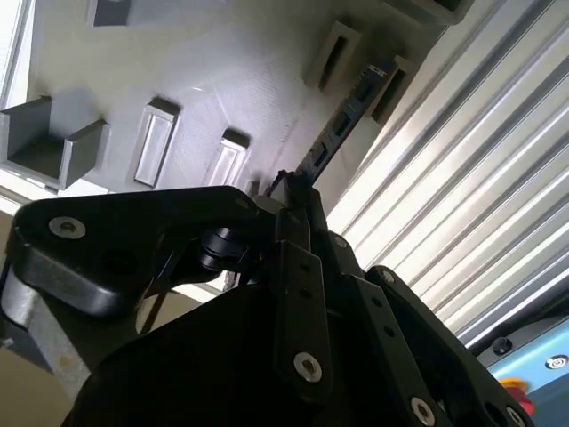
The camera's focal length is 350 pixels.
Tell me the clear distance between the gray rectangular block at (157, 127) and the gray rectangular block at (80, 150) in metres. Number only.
0.020
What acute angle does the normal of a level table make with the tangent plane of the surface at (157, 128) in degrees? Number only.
83
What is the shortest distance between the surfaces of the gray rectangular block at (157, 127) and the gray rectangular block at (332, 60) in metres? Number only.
0.078
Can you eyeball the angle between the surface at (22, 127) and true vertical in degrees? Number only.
4
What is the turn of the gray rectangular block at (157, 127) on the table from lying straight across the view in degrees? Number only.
65
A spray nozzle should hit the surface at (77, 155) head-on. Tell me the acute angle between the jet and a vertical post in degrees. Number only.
87
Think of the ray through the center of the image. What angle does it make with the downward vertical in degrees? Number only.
30
